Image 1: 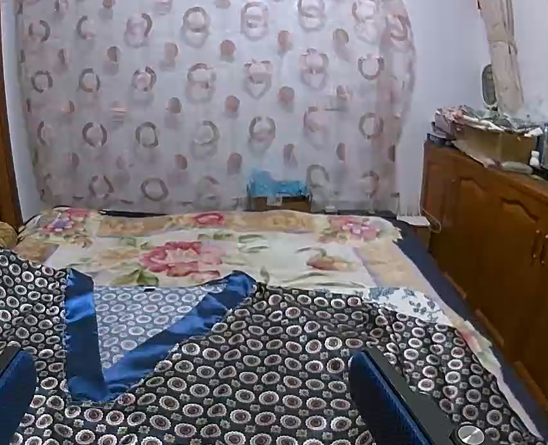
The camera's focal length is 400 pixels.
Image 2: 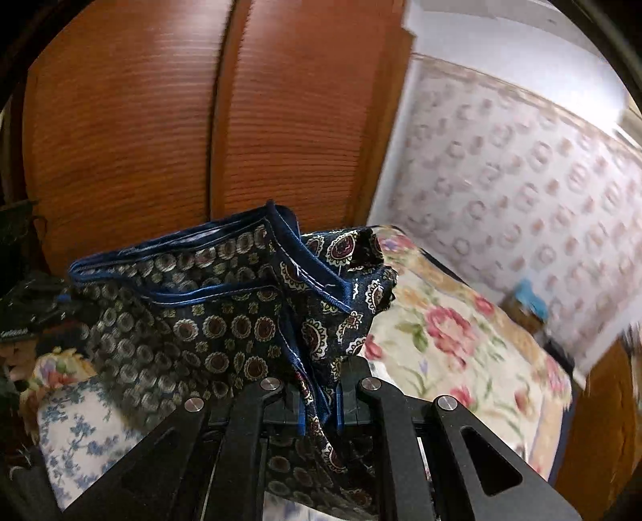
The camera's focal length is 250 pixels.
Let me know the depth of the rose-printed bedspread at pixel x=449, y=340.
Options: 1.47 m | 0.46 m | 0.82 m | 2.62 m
0.82 m

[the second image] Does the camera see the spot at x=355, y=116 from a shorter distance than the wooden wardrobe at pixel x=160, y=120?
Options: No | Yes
No

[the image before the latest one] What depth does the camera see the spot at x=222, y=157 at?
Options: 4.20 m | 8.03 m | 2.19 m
2.19 m

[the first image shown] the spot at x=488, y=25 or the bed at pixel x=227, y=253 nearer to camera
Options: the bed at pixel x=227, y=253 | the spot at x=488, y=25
the bed at pixel x=227, y=253

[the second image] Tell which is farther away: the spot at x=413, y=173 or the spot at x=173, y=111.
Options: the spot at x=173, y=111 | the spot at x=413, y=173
the spot at x=413, y=173

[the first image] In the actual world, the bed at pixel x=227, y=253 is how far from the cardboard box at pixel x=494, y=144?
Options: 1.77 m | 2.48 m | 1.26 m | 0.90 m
1.26 m

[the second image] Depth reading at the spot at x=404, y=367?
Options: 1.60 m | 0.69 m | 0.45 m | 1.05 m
0.69 m

